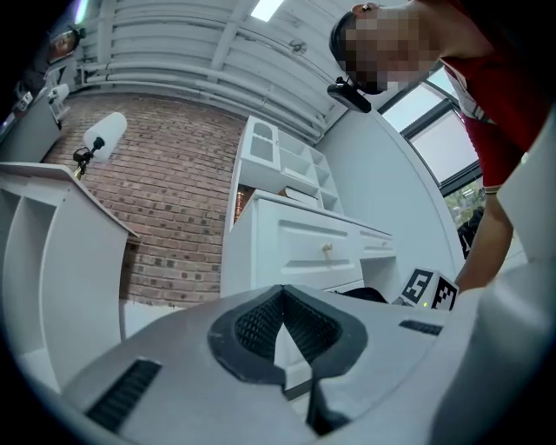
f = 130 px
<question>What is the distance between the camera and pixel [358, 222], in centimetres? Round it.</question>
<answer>52</answer>
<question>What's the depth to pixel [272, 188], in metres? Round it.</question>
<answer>1.10</answer>
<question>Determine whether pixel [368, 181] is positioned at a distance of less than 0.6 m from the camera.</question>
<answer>no</answer>
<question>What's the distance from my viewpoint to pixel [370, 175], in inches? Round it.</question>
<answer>50</answer>
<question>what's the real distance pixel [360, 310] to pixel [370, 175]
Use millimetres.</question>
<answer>1657</answer>
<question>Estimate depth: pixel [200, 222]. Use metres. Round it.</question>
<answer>0.81</answer>
